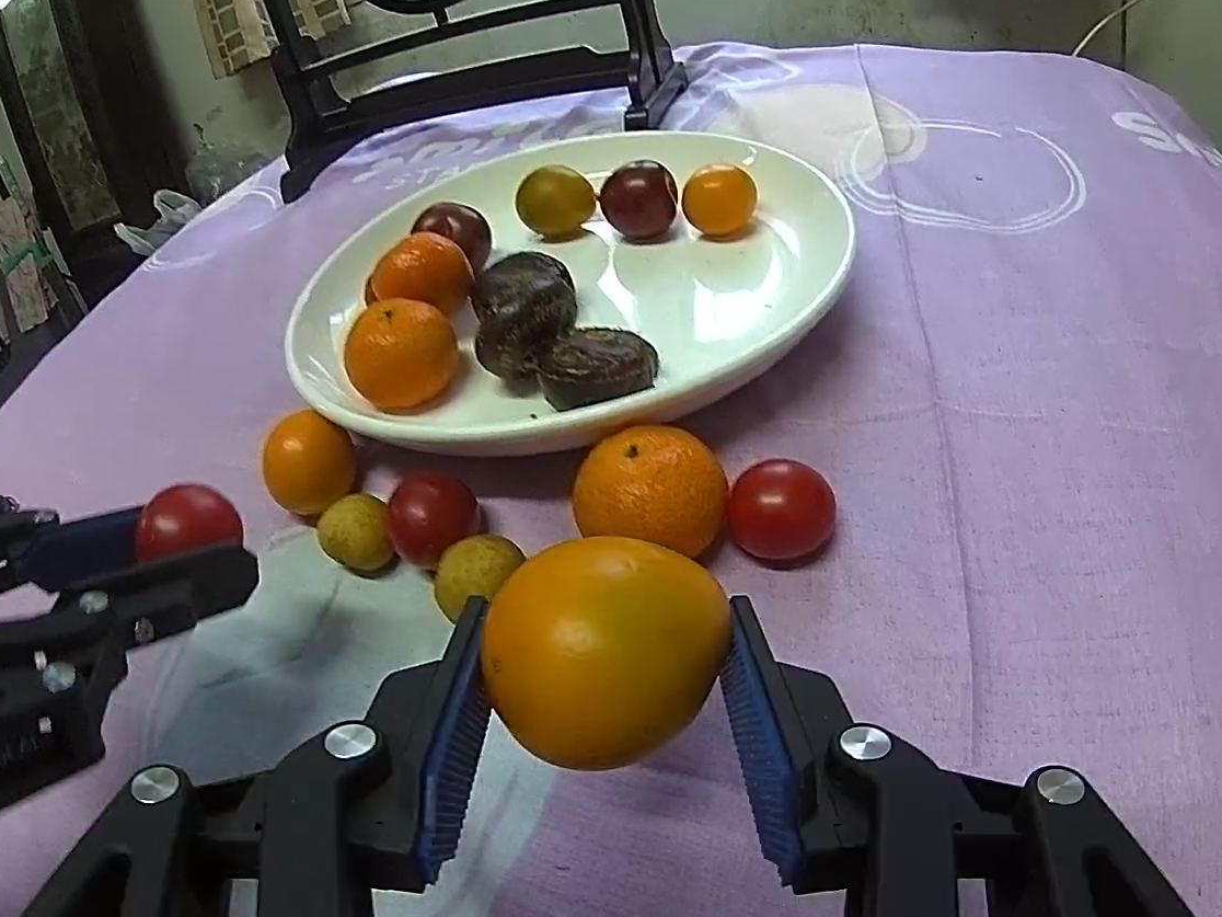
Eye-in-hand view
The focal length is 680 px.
Keeping the red tomato at column 780, row 506 visible while masking the small yellow fruit at column 475, row 565, from which side of the image should a card slide in: left or right?
left

If the small yellow fruit at column 475, row 565 is towed to the right on screen, is it being pulled toward the red tomato at column 780, row 506?
yes

